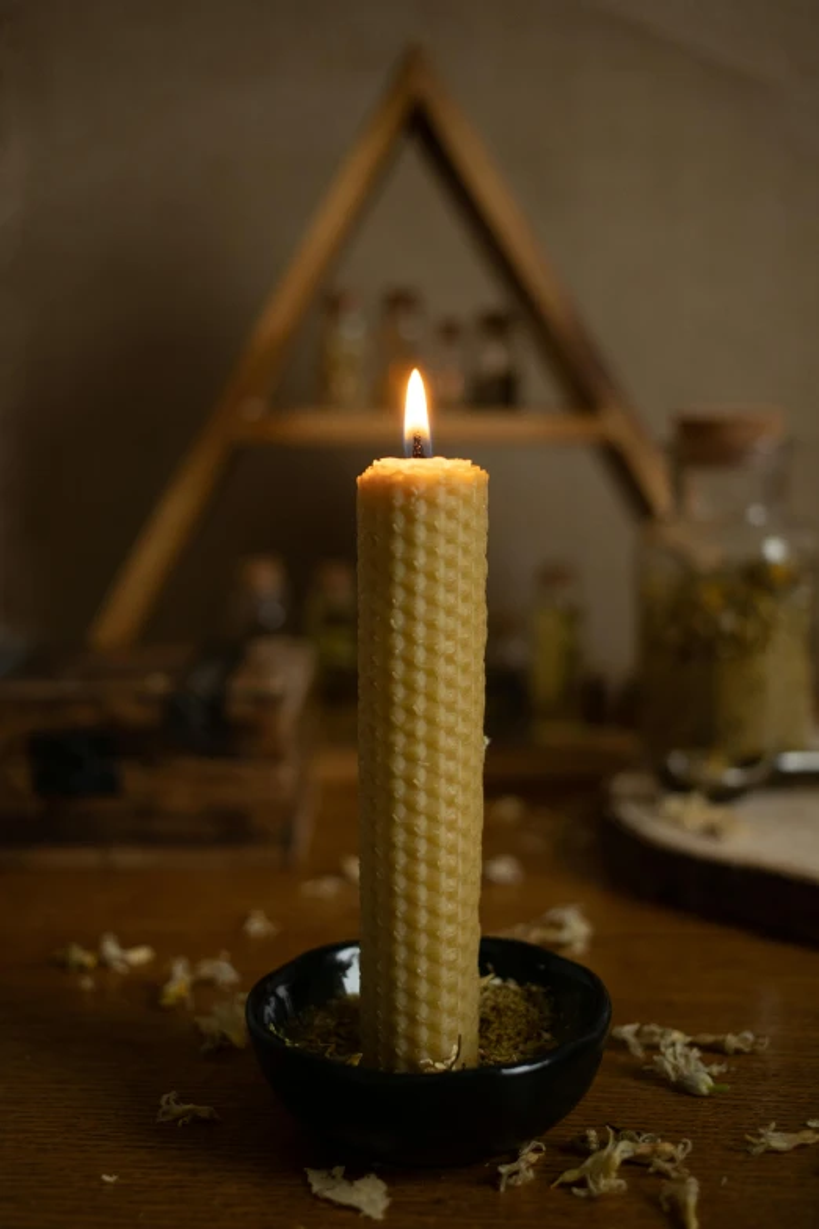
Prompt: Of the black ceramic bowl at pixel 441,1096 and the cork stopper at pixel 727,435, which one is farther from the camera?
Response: the cork stopper

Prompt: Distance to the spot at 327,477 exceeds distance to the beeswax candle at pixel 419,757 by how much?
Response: 408 mm

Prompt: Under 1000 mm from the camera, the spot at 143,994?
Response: yes

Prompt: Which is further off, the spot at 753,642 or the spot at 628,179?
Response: the spot at 628,179

